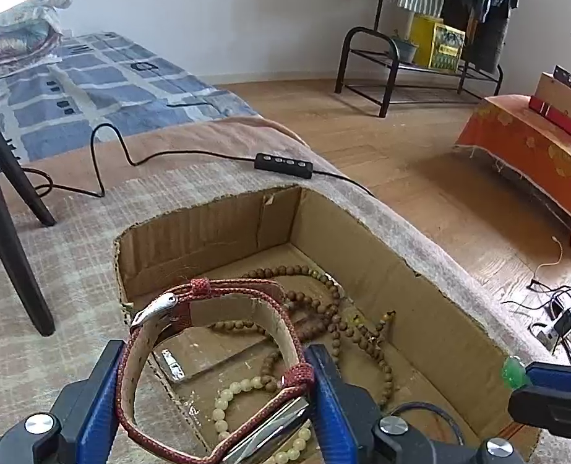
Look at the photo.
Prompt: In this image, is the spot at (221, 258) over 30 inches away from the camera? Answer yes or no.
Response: No

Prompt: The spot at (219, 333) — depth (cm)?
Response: The camera is 25 centimetres from the spot at (219, 333).

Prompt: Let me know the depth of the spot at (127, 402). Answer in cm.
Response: 9 centimetres, roughly.

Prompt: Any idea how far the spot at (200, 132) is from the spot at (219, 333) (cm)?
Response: Around 33 centimetres.

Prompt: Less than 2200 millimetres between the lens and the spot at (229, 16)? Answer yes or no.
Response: Yes

